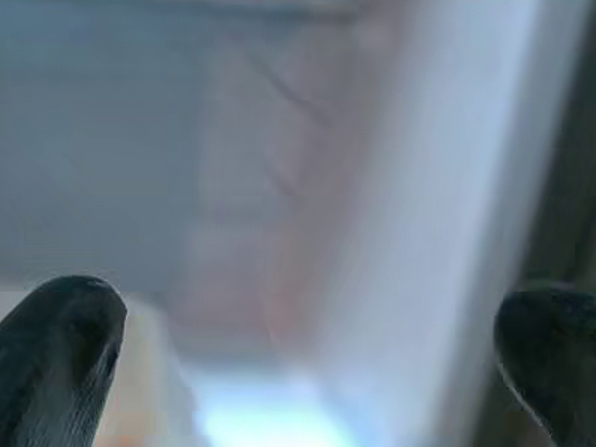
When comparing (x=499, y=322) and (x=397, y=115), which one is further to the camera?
(x=397, y=115)

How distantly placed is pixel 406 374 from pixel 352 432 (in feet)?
0.170

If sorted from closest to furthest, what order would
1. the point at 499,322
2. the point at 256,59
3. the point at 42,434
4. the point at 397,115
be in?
the point at 42,434, the point at 499,322, the point at 397,115, the point at 256,59

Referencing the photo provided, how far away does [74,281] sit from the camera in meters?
0.091

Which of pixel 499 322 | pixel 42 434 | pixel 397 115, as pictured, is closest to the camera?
pixel 42 434

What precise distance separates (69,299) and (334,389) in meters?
0.209

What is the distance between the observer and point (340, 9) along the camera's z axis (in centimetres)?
28.7

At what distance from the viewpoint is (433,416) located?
0.202 meters

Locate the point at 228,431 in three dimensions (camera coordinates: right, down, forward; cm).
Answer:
(-3.3, 10.0, 28.0)

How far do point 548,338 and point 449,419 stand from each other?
116mm

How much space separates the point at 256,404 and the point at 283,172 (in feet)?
0.427

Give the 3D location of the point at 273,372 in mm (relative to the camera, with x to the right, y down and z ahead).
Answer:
(-14, 82, 325)

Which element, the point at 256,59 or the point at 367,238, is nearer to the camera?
the point at 367,238

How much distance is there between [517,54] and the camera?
0.171 m

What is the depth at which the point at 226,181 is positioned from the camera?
13.75 inches

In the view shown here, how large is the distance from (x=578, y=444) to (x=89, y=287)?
0.074 m

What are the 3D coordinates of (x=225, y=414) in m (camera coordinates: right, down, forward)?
(-0.036, 0.095, 0.291)

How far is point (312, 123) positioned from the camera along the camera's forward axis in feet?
1.051

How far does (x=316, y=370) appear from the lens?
300 millimetres

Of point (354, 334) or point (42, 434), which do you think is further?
point (354, 334)

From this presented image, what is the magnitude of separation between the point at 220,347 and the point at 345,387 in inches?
4.18

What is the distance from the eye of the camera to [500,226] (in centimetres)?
17.7

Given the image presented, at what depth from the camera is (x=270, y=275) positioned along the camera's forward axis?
1.185 feet
